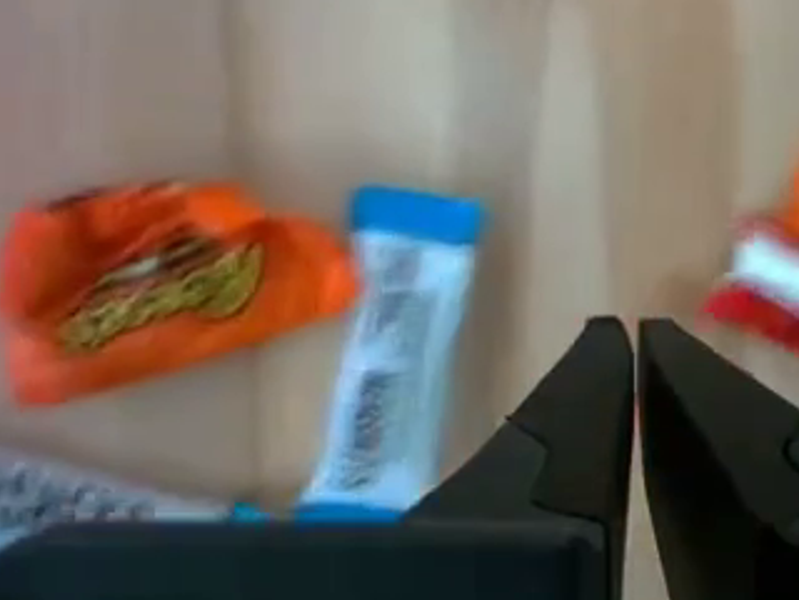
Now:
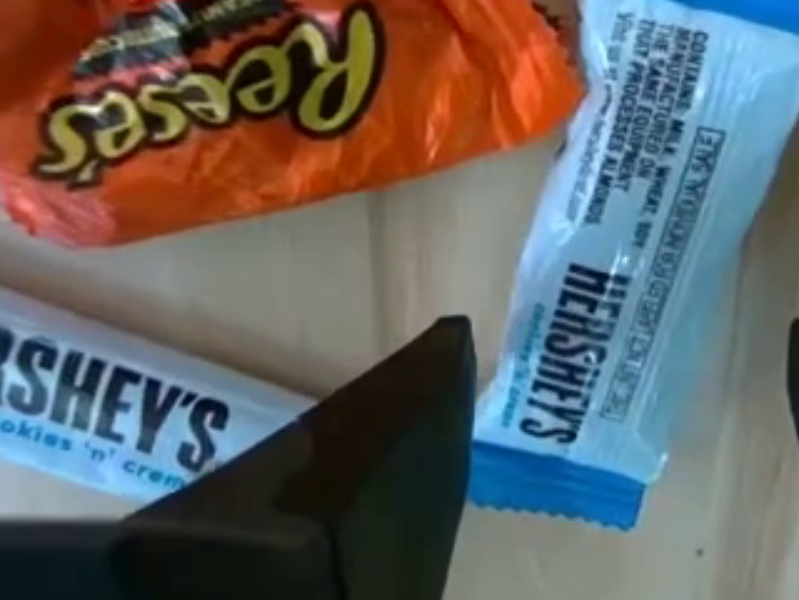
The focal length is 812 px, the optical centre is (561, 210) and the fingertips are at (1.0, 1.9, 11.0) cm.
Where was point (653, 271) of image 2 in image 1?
[410, 367]
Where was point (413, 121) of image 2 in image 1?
[276, 304]
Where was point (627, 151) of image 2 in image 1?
[387, 309]
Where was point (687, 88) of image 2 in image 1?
[412, 277]
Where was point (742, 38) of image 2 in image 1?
[437, 250]
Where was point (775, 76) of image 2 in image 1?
[455, 265]
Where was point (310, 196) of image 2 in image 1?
[218, 350]
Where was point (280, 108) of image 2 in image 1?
[206, 302]
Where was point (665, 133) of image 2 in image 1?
[404, 298]
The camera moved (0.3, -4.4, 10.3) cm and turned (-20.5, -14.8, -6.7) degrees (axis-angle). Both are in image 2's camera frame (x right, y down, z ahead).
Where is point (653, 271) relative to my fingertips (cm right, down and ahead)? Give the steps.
In image 1: (410, 367)
Lens distortion: small
Corrected for the turn = (410, 367) rotated by (20.5, 14.8, 6.7) degrees = (624, 66)
Shift in y = 66 - 271 = -205 px
Pixels from centre = 66 - 210 = -144 px
Depth = (focal length * move down - pixels from centre * move ahead) / shift = (812 * (-4.4) - (-144) * 10.3) / (-205) = (-3572.8 - (-1483.2)) / (-205) = -2089.6 / (-205) = 10.2 cm
Right of the camera = (x - centre x) * depth / focal length = (653 - 561) * 10.2 / 812 = 1.2 cm
Down from the camera = (y - centre y) * depth / focal length = (271 - 210) * 10.2 / 812 = 0.8 cm
Offset = (right, down, depth) - fingertips = (1.2, 0.8, 10.2) - (1.0, 1.9, 11.0) = (0.2, -1.1, -0.8) cm
Is that point where the fingertips would close? maybe
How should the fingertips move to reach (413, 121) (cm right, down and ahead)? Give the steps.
In image 1: (276, 304)
Lens distortion: small
Corrected for the turn = (276, 304) rotated by (20.5, 14.8, 6.7) degrees = (502, -10)
Shift in y = -10 - 121 = -131 px
Pixels from centre = -10 - 210 = -220 px
Depth = (focal length * move down - pixels from centre * move ahead) / shift = (812 * (-4.4) - (-220) * 10.3) / (-131) = (-3572.8 - (-2266)) / (-131) = -1306.8 / (-131) = 10.0 cm
Right of the camera = (x - centre x) * depth / focal length = (413 - 561) * 10.0 / 812 = -1.8 cm
Down from the camera = (y - centre y) * depth / focal length = (121 - 210) * 10.0 / 812 = -1.1 cm
Offset = (right, down, depth) - fingertips = (-1.8, -1.1, 10.0) - (1.0, 1.9, 11.0) = (-2.8, -3.0, -1.0) cm
Is that point where the fingertips would close? no
